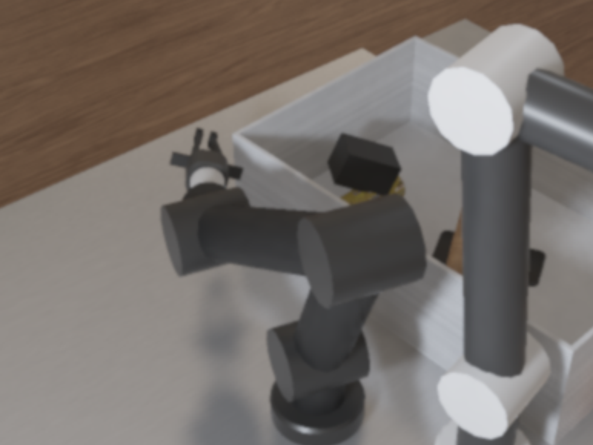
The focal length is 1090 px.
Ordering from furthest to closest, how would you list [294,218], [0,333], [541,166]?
[541,166]
[0,333]
[294,218]

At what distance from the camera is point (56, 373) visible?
4.803 feet

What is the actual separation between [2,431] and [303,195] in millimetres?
507

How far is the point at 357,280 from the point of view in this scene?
104.4 cm

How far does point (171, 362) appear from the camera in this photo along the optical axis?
147.6 centimetres

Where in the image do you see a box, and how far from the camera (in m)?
[363,164], 1.633 m

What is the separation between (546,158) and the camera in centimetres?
169.5

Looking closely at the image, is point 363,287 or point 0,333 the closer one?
point 363,287

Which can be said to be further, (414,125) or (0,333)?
(414,125)

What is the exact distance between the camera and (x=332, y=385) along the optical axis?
1.317 metres

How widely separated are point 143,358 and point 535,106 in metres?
0.727

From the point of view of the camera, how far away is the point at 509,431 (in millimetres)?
1251

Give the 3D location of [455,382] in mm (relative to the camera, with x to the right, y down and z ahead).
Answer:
(175, 177, 1204)

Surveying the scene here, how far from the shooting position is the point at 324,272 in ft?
3.441

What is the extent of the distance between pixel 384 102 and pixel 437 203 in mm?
208

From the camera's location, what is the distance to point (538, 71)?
98.0cm

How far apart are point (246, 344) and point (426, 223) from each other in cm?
36.8

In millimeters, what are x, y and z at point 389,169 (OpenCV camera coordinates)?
(141, -80, 1645)
